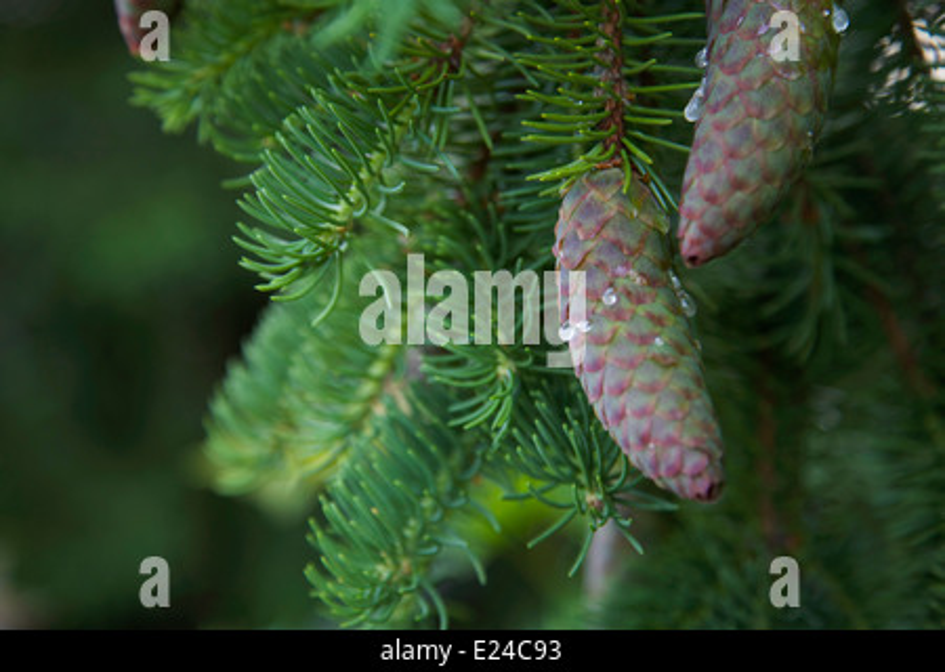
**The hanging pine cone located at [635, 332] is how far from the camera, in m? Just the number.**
0.296

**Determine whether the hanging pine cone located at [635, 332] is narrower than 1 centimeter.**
nope

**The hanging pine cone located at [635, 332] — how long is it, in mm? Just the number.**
80

